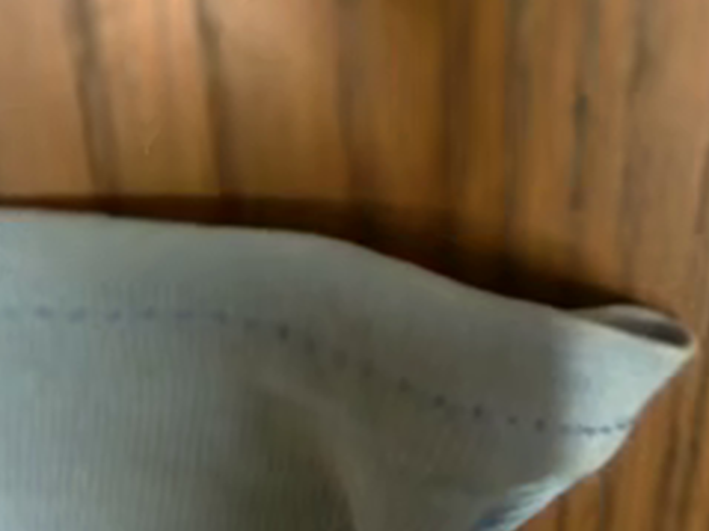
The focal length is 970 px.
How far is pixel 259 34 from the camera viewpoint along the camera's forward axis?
7.1 centimetres

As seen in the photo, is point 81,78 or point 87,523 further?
point 87,523

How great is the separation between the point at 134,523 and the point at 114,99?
0.139 ft

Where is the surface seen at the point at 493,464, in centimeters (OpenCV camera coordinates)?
(1.2, 1.7, 8.5)

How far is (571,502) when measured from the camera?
8.9 centimetres

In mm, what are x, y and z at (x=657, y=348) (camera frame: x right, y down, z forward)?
(25, 7, 79)

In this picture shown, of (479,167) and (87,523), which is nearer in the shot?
(479,167)

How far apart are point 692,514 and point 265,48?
5.7cm

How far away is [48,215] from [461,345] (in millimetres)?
35

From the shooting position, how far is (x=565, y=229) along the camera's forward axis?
0.08m

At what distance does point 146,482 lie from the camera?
0.09 meters

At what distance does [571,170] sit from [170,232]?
33 mm

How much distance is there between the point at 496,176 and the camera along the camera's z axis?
7.5cm

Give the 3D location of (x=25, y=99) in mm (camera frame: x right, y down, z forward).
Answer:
(-25, -13, 75)

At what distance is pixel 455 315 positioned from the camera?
79mm

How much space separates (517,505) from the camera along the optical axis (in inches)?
3.43

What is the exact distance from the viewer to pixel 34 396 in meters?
0.09

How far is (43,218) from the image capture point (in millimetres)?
80

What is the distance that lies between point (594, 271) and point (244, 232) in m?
0.03
